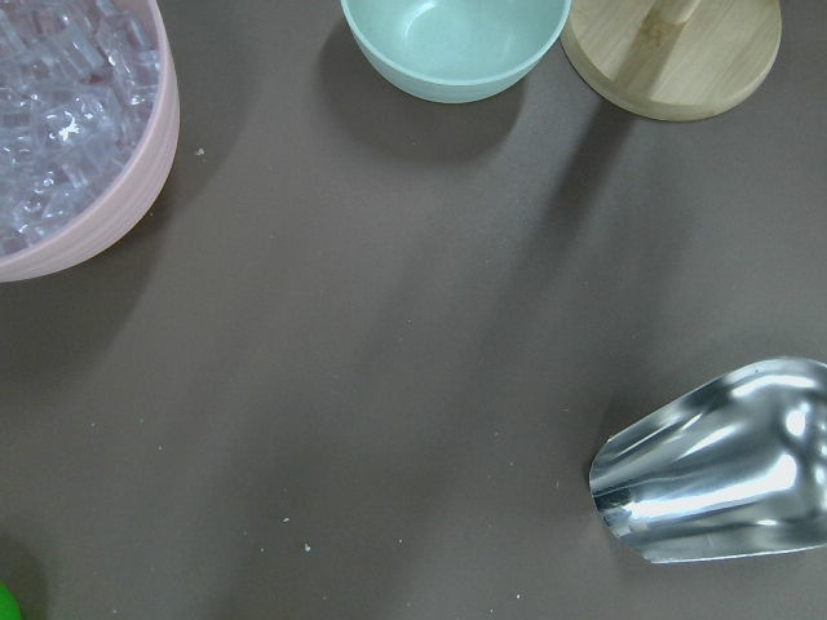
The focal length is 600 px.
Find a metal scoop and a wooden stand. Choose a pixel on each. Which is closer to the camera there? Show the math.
Metal scoop: pixel (716, 477), depth ≈ 32.6 cm
Wooden stand: pixel (664, 58), depth ≈ 39.0 cm
Comparison: 32.6 < 39.0
Closer to the camera: metal scoop
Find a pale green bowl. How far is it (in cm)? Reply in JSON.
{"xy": [446, 51], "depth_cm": 39.1}
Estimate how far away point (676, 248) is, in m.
0.372
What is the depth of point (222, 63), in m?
0.392
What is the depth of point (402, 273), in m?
0.365
